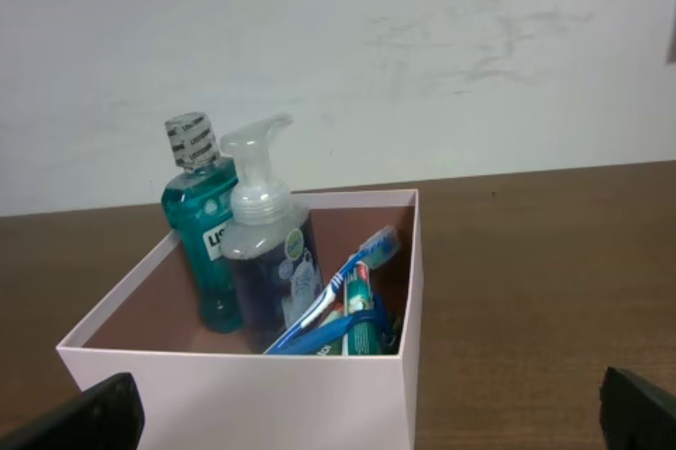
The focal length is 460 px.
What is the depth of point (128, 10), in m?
0.545
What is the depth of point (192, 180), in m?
0.341
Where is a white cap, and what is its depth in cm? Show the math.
Location: (190, 132)
Endpoints: (184, 114), (199, 165)
Size in pixels = √((199 - 184)² + (165 - 114)²) = 53 px
Real size ≈ 3.8 cm
Depth = focal length · real size / size in pixels = 460 · 3.8 / 53 = 33.0 cm
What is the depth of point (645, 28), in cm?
52.0
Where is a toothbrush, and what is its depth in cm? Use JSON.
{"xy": [380, 247], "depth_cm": 38.7}
